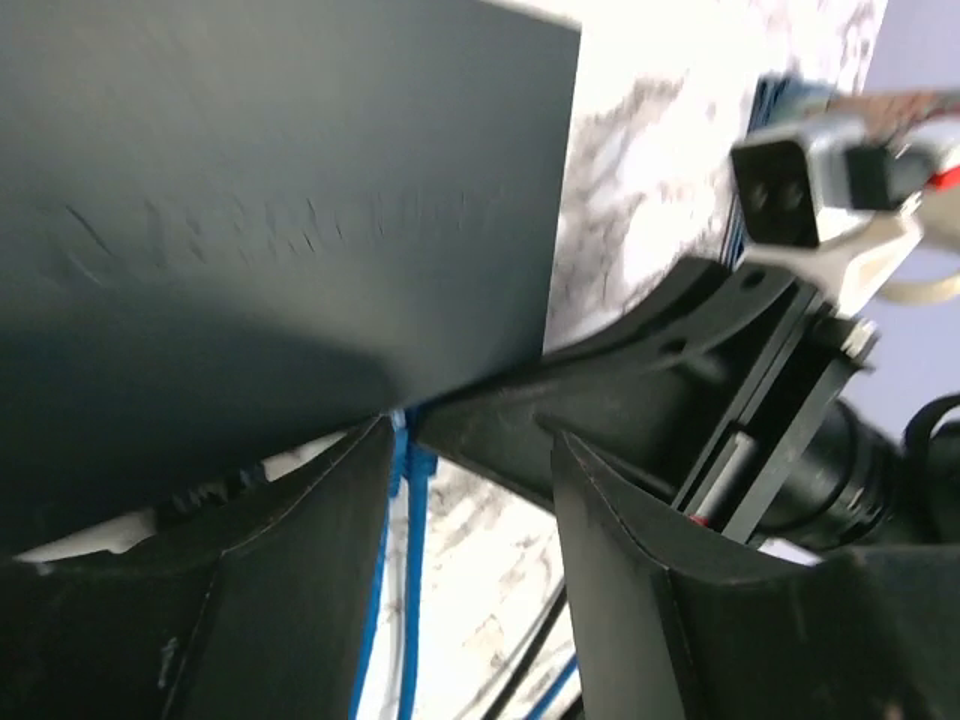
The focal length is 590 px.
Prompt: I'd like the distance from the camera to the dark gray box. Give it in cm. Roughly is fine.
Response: ~10 centimeters.

